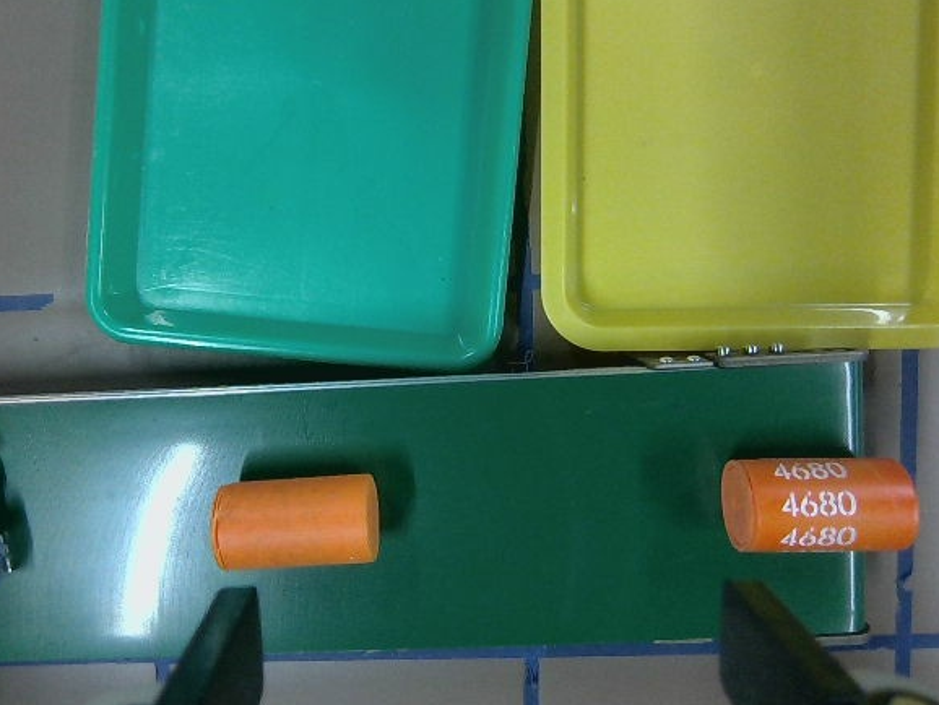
Q: Checking: how far is the teal tray at (312,96) from my camera right now in centimetres?
A: 46.5 centimeters
Q: What translation, sideways and vertical only, points the jaws at the yellow tray at (744,88) in centimetres?
A: Right by 17.7 centimeters, up by 16.8 centimeters
Q: In the approach direction, what's the distance between the fingertips and the yellow tray at (744,88) in centimetres?
A: 31.6 centimeters
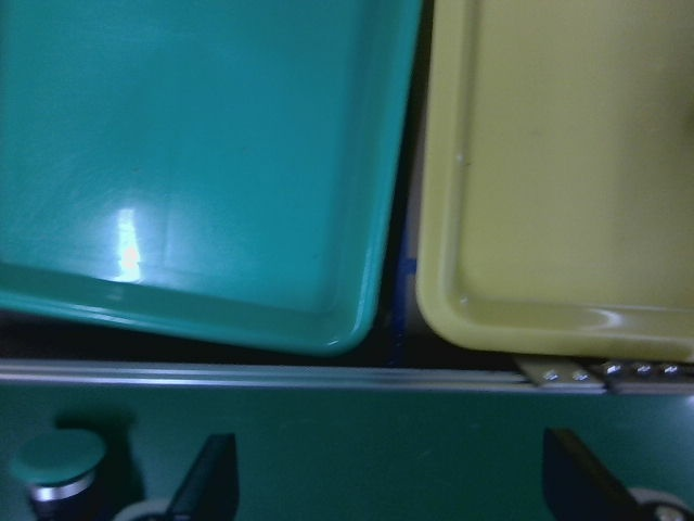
Q: Checking: how far is the teal tray at (198,151) from my camera right now in centimetres?
A: 29.2 centimeters
Q: What translation, sideways and vertical only, points the jaws at the teal tray at (198,151) in centimetres?
A: Left by 9.9 centimeters, up by 10.6 centimeters
Q: In the approach direction, what's the distance between the fingertips and the yellow tray at (557,238) in centimetres?
A: 14.5 centimeters
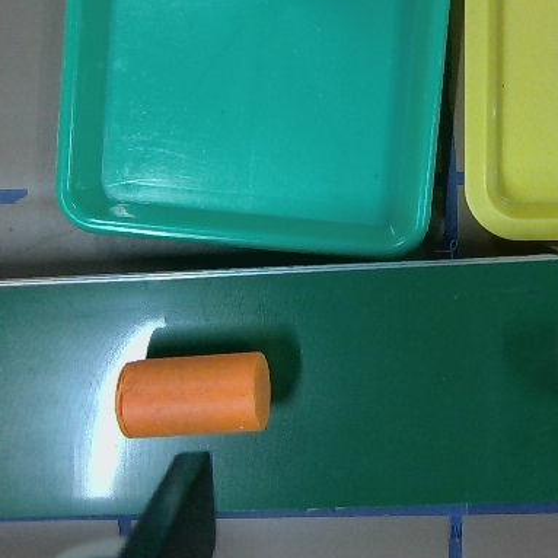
Q: Checking: how far is the teal tray at (260,12) from my camera right now in centimetres?
A: 46.6 centimeters
Q: What translation, sideways and vertical only, points the jaws at the teal tray at (260,12) in centimetres?
A: Left by 8.5 centimeters, up by 16.6 centimeters
